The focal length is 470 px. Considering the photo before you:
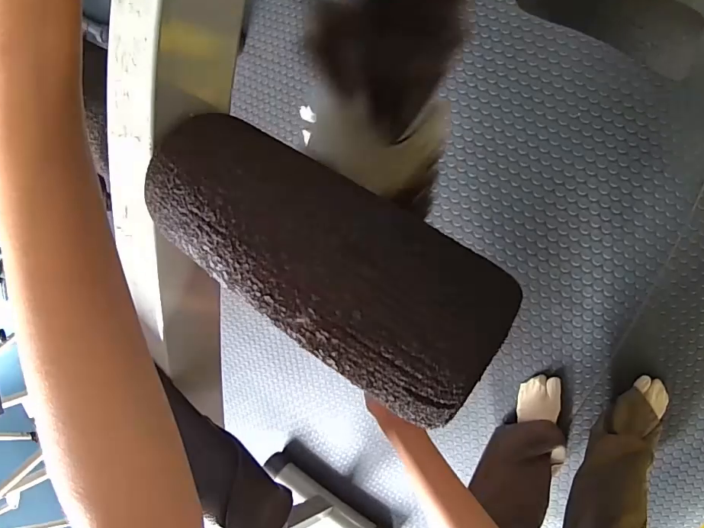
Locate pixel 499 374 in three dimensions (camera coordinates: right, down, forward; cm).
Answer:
(28.4, 21.8, 87.2)

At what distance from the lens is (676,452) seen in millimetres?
704

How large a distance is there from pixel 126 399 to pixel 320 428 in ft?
3.637

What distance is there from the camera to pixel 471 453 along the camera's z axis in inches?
37.33

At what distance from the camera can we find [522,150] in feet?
2.542

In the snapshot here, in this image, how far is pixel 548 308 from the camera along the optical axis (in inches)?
31.24

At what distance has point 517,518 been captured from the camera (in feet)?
2.270

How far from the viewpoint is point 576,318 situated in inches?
30.39

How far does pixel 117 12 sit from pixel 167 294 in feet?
0.512

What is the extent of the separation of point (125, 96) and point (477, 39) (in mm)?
741

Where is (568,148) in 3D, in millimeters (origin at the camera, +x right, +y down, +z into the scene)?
(367, -196, 726)

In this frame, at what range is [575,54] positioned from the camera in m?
0.682

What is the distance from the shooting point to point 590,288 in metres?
0.751

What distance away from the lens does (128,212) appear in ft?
0.781

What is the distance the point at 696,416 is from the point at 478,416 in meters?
0.449

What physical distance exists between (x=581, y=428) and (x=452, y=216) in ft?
1.618

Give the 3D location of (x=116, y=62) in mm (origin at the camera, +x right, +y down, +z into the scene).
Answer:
(-116, -94, 192)
